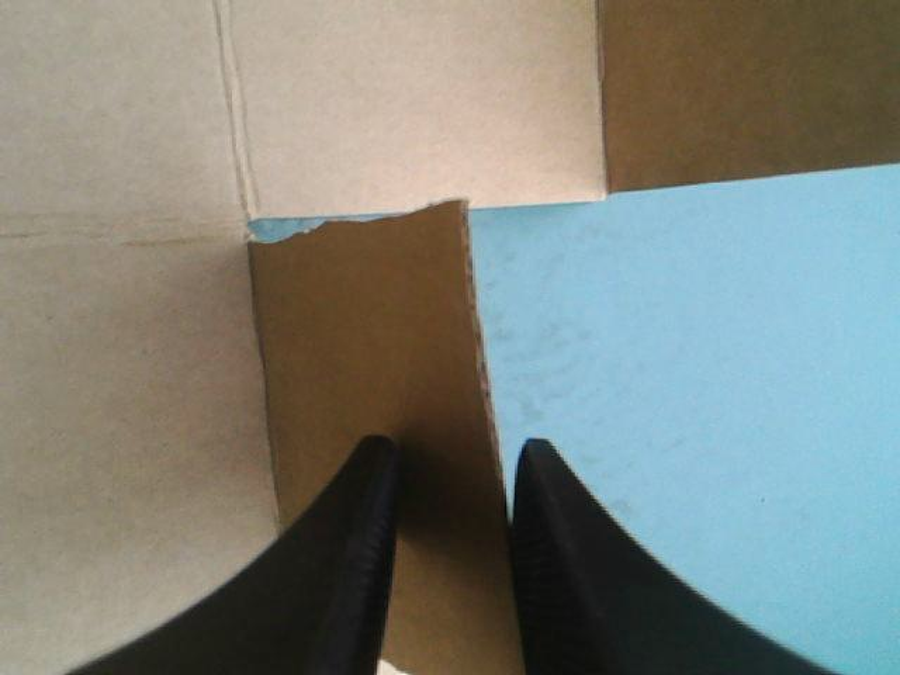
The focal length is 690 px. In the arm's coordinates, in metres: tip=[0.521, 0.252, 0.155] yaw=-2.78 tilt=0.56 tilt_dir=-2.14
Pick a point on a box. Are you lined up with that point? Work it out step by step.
Box: at (127, 350)
Going straight down, the gripper lands at: (455, 487)
Gap right in the picture ≈ -0.050 m
Gap up in the picture ≈ 0.019 m
Picture right, in the arm's axes = (cos(yaw), sin(yaw)) = (cos(-2.78), sin(-2.78)) = (-0.935, -0.354)
Picture up, in the arm's axes = (-sin(yaw), cos(yaw)) = (0.354, -0.935)
Move = gap right × picture right + gap up × picture up = -0.050 × (-0.935, -0.354) + 0.019 × (0.354, -0.935) = (0.053, 0.000) m
Target = tip + move = (0.521, 0.252) + (0.053, 0.000) = (0.574, 0.252) m
Length of the move = √(0.053² + 0.000²) = 0.053 m
Lined up (within 0.02 m)? 0.053 ≥ 0.02, so no
